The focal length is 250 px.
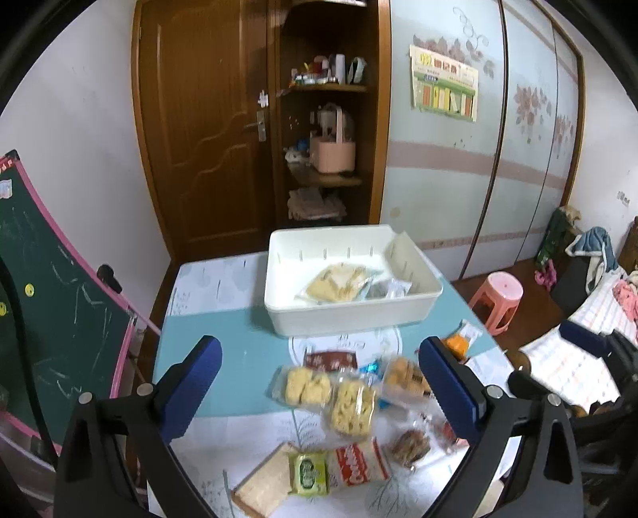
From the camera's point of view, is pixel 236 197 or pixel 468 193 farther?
pixel 236 197

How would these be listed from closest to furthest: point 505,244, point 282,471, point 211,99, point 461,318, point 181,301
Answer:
point 282,471, point 461,318, point 181,301, point 211,99, point 505,244

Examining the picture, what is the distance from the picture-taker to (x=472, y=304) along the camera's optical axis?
120.4cm

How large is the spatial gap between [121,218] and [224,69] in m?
1.01

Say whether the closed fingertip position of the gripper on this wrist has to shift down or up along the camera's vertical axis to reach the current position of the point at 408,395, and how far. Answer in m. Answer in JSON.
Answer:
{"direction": "down", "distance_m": 0.128}

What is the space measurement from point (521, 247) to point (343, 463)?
2206 millimetres

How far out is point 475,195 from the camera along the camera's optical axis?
113.0 cm

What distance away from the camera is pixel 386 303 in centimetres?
39.1

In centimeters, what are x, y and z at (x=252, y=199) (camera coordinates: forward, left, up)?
(154.8, 43.0, 47.4)

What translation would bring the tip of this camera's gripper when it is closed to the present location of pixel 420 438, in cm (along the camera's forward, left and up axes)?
(11.6, -13.7, -18.7)

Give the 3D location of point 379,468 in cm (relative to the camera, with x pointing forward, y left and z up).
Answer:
(24.0, -8.2, -26.4)

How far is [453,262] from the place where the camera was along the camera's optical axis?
1.42 metres

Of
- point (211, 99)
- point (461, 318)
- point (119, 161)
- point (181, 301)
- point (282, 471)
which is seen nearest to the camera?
point (282, 471)

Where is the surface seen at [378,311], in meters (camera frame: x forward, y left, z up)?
(0.403, -0.103, -0.070)

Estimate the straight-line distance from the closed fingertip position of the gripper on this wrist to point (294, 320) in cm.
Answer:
26.9

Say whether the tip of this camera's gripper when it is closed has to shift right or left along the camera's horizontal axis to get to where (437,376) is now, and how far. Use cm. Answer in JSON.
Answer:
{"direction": "right", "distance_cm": 5.1}

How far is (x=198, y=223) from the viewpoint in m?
1.55

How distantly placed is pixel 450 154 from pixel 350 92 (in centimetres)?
55.3

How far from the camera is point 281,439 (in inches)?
11.24

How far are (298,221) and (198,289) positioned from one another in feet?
2.95

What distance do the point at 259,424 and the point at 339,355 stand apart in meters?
0.17

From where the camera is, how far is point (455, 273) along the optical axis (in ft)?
4.90

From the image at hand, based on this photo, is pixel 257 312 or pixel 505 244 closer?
pixel 257 312

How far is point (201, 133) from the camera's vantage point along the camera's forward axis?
1.20 m

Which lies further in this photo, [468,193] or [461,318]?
[468,193]

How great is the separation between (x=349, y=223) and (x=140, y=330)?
130.1 centimetres

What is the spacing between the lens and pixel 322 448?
27.5 centimetres
